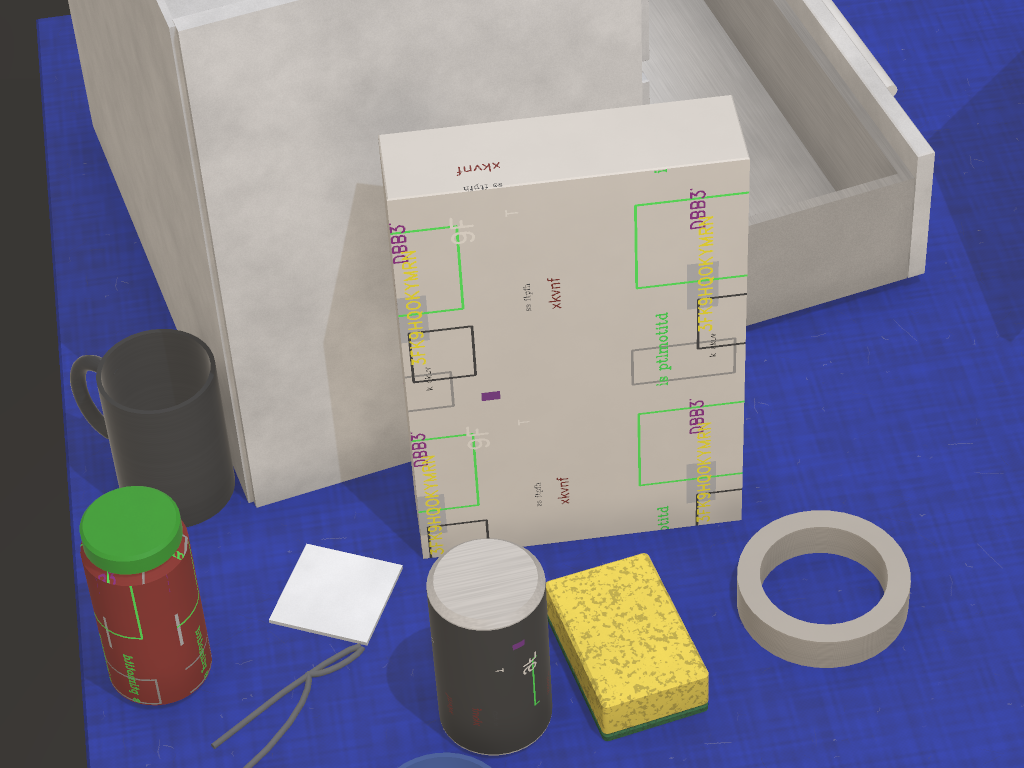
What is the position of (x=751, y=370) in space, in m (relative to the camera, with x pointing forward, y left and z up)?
(1.803, -0.156, 0.009)

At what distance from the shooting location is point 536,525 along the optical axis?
169.2cm

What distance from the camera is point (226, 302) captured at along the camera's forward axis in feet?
5.28

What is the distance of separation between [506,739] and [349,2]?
1.399 feet

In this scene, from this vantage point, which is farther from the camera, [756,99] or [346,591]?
[756,99]

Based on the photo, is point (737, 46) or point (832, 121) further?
point (737, 46)

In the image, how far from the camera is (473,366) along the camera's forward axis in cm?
158.8

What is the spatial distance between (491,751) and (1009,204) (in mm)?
580

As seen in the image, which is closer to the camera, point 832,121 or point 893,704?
point 893,704

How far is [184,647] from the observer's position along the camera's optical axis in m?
1.60

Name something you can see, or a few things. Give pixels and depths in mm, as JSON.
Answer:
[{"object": "can", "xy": [490, 645], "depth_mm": 1519}, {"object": "tile", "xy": [336, 594], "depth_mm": 1682}]

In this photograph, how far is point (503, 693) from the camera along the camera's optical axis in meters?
1.55

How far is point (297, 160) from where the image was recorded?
1557mm

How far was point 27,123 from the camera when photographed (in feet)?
10.00

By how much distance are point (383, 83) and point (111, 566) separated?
30.8cm

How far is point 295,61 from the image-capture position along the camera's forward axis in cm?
150.8

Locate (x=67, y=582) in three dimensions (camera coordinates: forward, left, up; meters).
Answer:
(2.582, 0.414, -0.185)

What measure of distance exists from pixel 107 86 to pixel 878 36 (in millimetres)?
576
